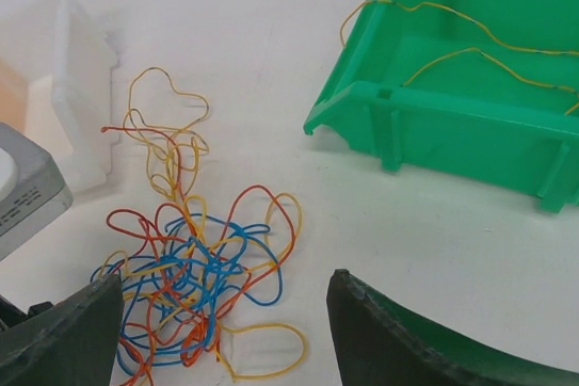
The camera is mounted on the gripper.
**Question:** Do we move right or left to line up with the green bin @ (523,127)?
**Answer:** Right.

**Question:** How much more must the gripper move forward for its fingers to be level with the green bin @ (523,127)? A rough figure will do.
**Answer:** 3in.

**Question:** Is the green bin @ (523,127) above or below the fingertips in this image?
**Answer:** Above.

